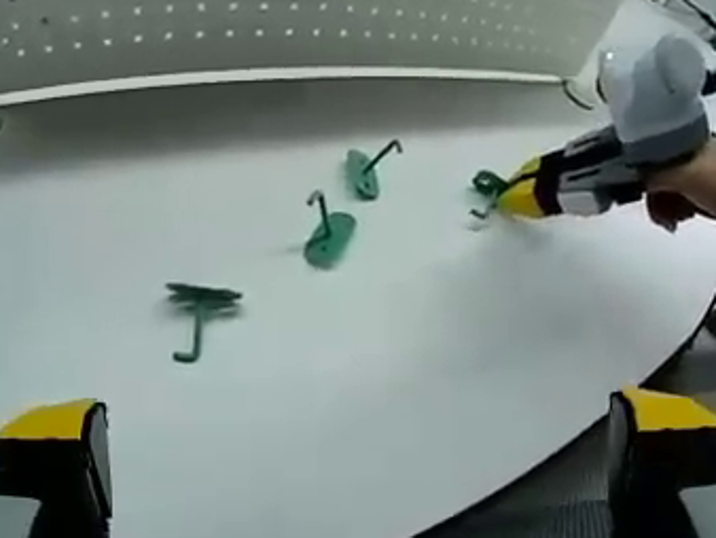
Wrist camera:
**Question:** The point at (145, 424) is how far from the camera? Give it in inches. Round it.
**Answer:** Around 8 in.

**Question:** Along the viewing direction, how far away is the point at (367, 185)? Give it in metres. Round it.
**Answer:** Roughly 0.33 m.

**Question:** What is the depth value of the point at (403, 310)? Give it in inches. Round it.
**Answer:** Roughly 11 in.

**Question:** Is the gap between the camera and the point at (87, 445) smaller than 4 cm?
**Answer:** no

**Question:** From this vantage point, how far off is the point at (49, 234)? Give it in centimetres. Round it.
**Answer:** 25 cm, roughly.

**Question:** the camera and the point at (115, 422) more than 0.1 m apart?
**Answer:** yes

